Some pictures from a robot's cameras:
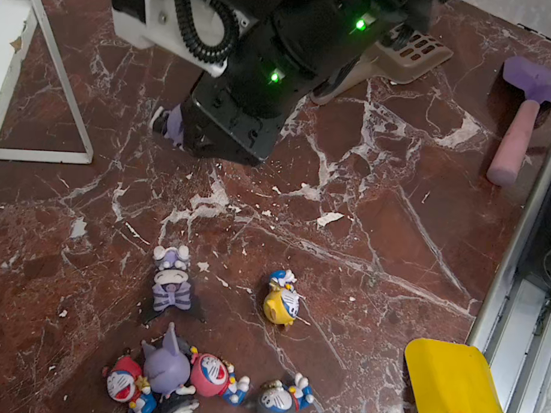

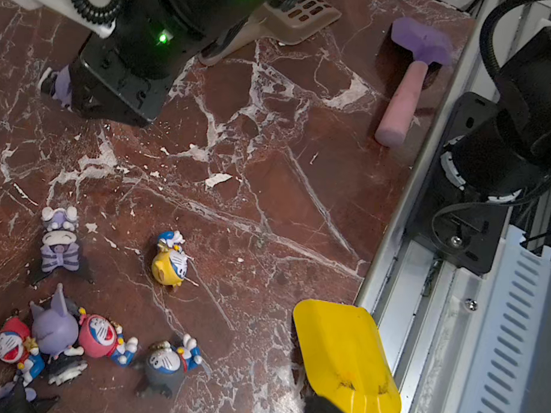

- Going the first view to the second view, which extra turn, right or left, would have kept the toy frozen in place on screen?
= left
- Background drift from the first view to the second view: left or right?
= left
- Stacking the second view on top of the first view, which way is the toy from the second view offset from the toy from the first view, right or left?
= left
